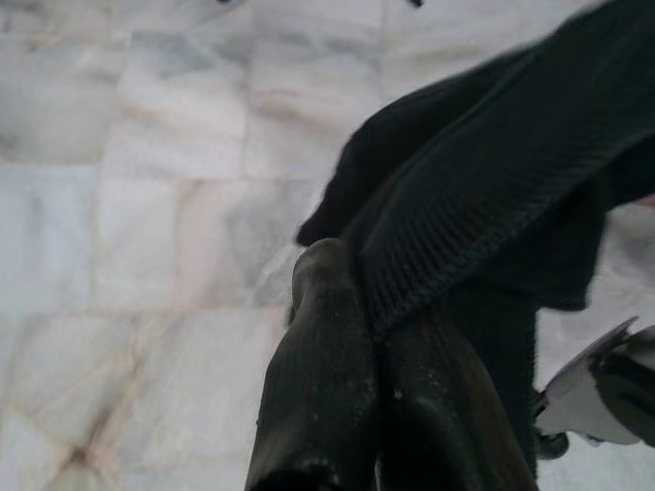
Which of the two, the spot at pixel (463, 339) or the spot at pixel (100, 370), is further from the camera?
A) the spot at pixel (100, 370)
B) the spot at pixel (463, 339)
A
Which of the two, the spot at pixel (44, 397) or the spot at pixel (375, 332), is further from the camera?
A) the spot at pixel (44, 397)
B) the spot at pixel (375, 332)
A
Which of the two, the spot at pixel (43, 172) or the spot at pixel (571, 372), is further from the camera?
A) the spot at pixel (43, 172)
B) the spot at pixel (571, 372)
A
